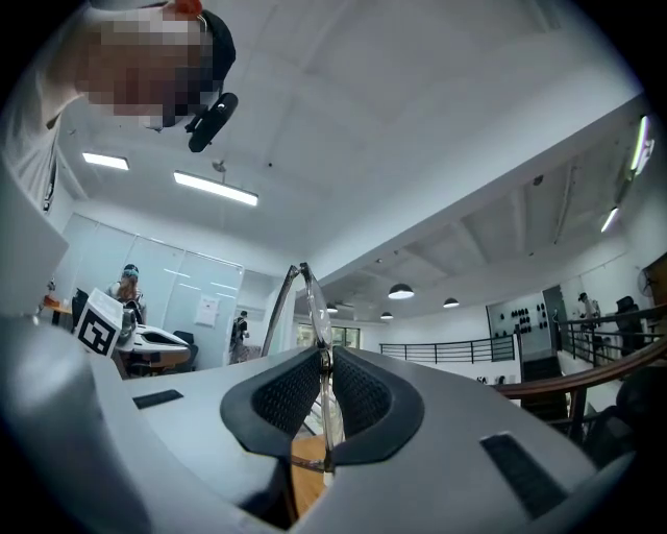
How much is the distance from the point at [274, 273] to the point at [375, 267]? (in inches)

approx. 133.2 in

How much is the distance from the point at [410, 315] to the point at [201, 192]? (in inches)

approx. 341.7 in

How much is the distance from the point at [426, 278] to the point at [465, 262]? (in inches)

approx. 63.7 in

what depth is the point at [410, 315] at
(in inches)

approx. 276.3 in

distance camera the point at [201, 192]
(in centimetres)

approx. 227.6 cm

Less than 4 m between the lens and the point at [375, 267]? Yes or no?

no

